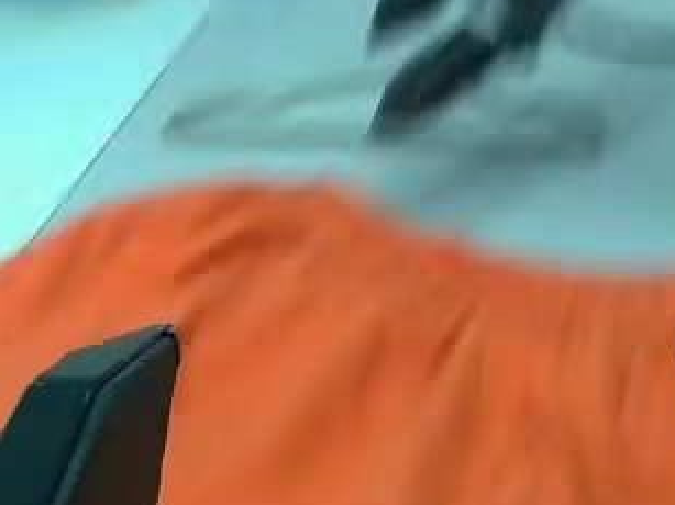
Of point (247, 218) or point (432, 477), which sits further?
point (247, 218)

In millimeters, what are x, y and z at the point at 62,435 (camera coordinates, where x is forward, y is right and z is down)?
(72, -23, 15)

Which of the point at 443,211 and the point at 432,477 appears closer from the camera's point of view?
the point at 432,477

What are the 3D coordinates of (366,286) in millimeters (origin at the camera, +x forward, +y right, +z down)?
(379, 13, 15)

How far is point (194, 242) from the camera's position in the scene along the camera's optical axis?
43.3 centimetres

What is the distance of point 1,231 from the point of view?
53.0 cm

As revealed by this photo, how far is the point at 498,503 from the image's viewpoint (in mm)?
271

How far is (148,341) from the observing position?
0.096 meters

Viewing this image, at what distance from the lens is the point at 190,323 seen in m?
0.387

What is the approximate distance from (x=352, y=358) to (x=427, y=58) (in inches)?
6.19

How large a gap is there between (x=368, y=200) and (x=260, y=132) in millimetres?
120

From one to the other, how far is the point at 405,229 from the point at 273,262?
6.4cm

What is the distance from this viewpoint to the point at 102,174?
1.842 feet

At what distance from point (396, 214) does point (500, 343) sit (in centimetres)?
13.4

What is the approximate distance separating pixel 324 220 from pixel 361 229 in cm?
2.1

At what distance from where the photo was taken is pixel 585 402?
29.7 cm

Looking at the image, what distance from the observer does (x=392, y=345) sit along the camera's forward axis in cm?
34.7

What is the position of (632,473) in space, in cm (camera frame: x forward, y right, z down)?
(27.3, 9.5, 7.1)

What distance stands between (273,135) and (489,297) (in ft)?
0.764

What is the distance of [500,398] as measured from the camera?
0.309 metres
